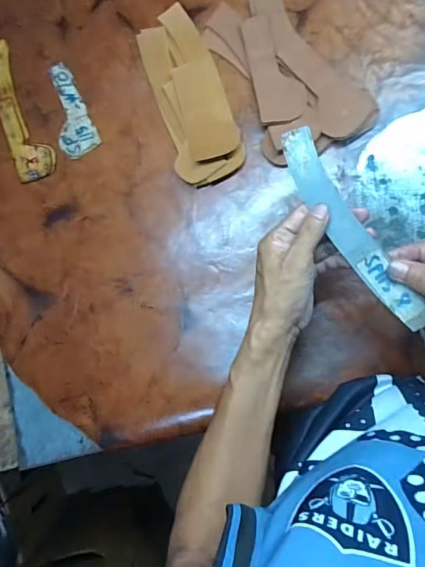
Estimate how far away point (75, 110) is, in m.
0.530
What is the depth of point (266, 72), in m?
0.475
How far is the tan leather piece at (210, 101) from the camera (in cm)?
49.2
